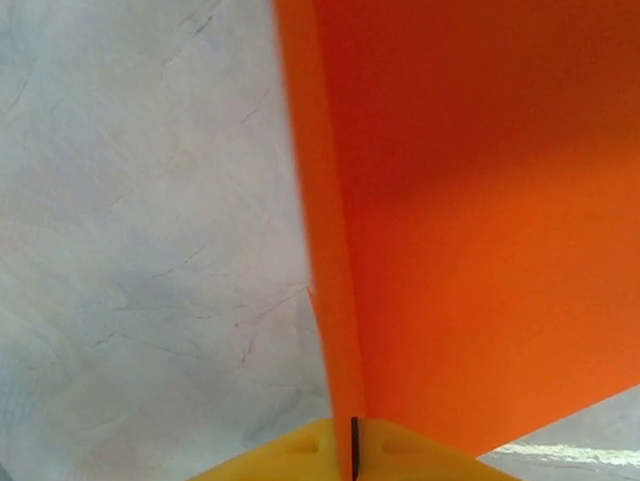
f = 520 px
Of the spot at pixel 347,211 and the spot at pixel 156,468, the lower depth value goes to the spot at pixel 347,211.
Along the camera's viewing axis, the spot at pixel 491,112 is 11.3 cm out.
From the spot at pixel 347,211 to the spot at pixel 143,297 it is 13.4 cm.
